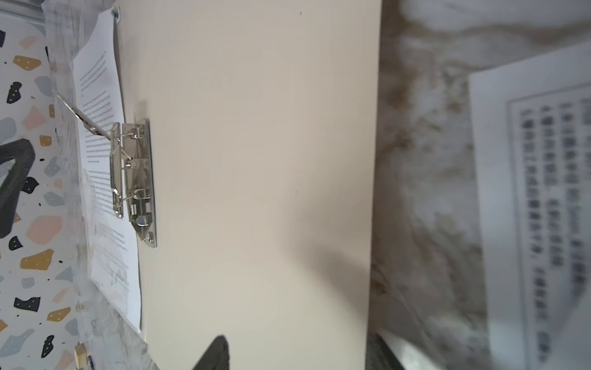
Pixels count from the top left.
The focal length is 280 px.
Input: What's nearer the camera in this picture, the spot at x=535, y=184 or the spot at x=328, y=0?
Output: spot at x=535, y=184
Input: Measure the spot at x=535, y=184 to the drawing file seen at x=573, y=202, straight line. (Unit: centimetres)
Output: 0.8
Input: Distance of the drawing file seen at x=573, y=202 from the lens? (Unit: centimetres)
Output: 6.5
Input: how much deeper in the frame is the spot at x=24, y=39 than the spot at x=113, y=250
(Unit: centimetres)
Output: 23.0
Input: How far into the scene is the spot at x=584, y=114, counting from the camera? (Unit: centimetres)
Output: 6.3
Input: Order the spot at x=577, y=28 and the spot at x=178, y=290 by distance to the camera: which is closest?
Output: spot at x=577, y=28
